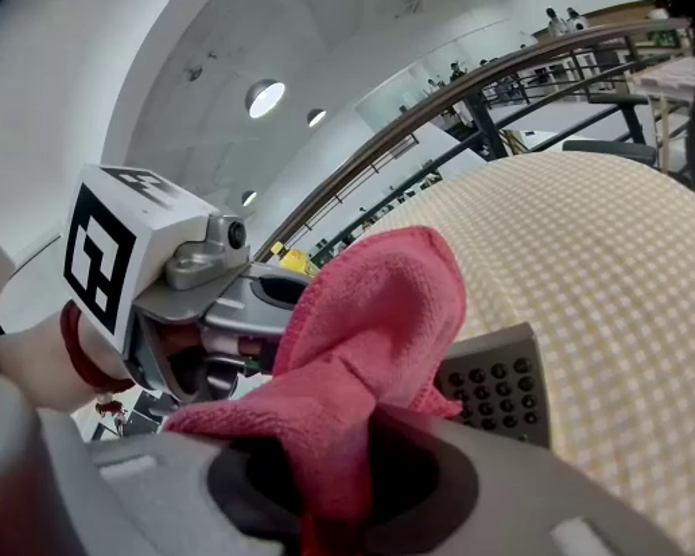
Between point column 450, row 220 and point column 271, row 174, the more distant from the lens is point column 271, row 174.
Along the camera's viewing axis, point column 344, row 139 is six hundred thirteen centimetres out.
The camera is separated from point column 224, row 291 by twelve centimetres.
The range from the camera to point column 364, row 139 is six hundred twelve centimetres.
The distance from the camera to point column 387, row 167 comes out to six hundred sixty-nine centimetres.
The range from the camera to point column 408, row 166 is six hundred sixty-six centimetres.
